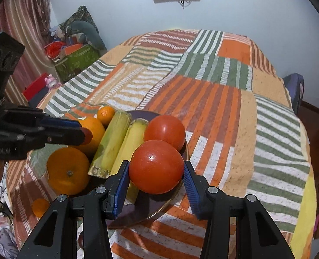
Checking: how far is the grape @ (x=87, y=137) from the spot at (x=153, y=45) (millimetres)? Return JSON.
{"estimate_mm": 423}
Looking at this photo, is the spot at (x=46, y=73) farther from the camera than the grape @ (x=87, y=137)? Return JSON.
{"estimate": true}
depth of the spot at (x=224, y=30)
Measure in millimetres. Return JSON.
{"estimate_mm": 832}
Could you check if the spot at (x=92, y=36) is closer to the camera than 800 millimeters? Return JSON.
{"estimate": false}
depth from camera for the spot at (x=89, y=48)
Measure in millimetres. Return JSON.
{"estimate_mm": 1222}
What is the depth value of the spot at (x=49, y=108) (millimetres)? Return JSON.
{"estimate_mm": 315}
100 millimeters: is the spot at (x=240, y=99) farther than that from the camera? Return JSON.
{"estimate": true}
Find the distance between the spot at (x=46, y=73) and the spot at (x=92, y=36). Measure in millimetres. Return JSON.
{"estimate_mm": 737}
